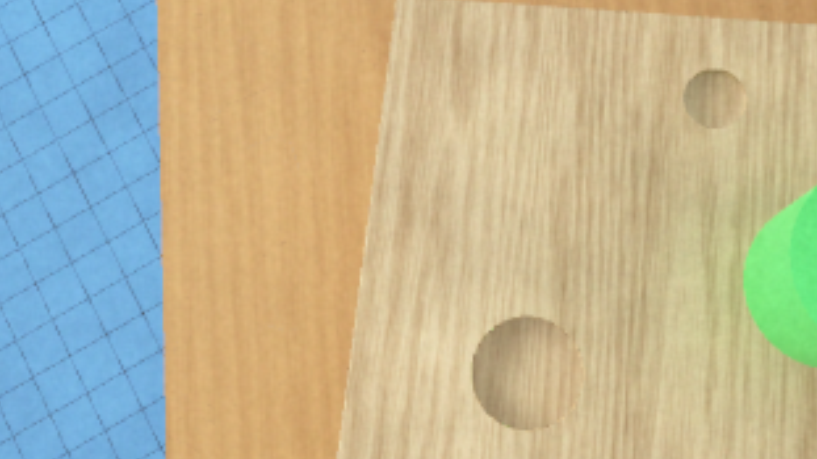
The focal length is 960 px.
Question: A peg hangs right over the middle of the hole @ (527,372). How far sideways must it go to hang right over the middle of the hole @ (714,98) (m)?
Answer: 0.110 m

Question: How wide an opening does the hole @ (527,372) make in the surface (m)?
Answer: 0.036 m

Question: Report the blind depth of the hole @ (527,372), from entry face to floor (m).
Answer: 0.008 m

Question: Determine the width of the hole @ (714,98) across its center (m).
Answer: 0.021 m

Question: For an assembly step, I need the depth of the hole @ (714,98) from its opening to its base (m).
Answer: 0.005 m

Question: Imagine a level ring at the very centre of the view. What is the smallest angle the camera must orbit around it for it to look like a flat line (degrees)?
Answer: 78 deg

